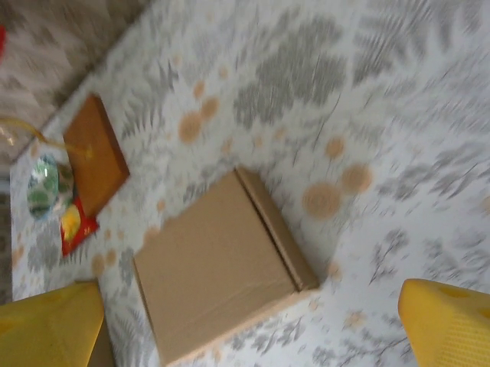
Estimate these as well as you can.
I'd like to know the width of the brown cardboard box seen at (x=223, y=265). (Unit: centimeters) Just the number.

14.0

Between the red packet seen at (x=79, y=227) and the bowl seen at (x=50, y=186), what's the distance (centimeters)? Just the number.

13.5

